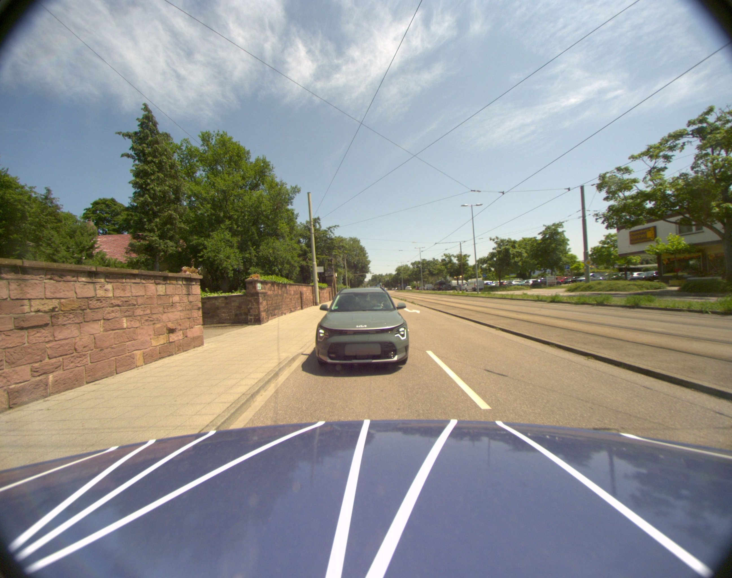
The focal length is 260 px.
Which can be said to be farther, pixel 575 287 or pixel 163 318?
pixel 575 287

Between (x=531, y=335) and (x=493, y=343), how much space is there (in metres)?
1.38

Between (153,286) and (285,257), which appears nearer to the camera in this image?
(153,286)

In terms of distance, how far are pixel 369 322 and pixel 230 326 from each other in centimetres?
947

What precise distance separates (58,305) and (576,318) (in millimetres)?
14535

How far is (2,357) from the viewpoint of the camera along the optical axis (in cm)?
327

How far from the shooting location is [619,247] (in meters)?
28.9

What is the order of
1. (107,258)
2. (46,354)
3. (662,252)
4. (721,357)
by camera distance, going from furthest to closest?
(662,252), (107,258), (721,357), (46,354)

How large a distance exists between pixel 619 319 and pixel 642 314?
1.54m

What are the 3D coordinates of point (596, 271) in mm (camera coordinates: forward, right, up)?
(57827, 51632, 4675)

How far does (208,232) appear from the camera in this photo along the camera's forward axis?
2880 centimetres

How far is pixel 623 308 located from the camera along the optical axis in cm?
1128

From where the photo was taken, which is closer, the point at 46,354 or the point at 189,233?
the point at 46,354

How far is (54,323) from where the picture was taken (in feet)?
12.5

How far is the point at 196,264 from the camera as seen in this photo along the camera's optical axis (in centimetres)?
3401

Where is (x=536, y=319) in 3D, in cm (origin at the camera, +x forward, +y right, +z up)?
(1081, 710, -114)

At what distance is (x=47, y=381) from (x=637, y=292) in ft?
100

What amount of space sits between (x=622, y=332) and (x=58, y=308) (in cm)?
1260

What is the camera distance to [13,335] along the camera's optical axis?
3.37 metres

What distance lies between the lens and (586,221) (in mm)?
25347

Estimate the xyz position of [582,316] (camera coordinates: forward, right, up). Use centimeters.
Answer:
(1070, 896, -102)

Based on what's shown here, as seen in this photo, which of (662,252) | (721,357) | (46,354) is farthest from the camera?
(662,252)

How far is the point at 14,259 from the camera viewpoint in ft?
78.0
